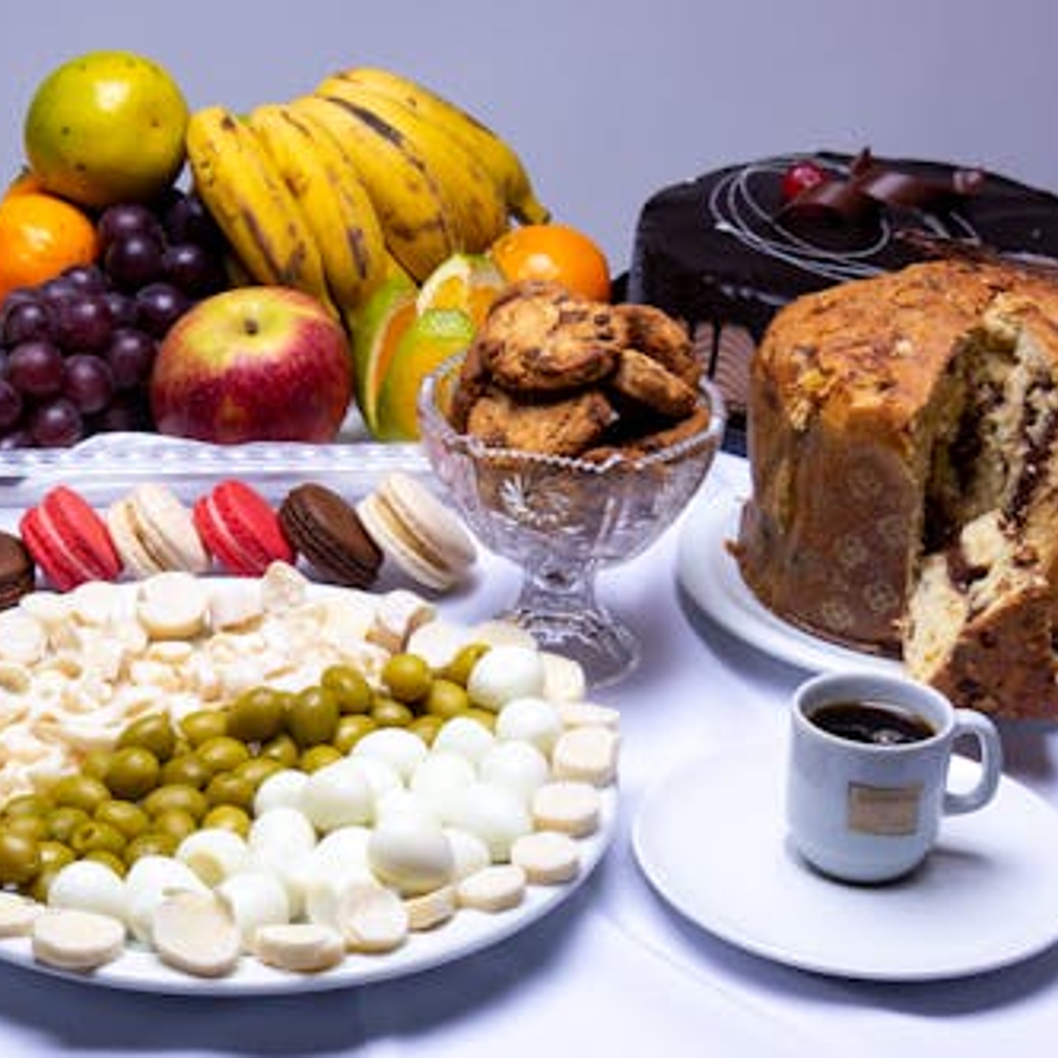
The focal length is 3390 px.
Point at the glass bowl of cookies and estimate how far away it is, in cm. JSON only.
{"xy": [570, 452], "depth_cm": 132.9}
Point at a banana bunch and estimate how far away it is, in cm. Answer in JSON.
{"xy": [357, 185], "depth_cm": 167.5}
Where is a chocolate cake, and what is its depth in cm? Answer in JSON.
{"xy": [837, 243], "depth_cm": 160.5}
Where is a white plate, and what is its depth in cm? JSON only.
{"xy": [249, 970], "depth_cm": 116.1}
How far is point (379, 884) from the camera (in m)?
1.186
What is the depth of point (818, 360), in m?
1.383
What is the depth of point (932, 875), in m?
1.240
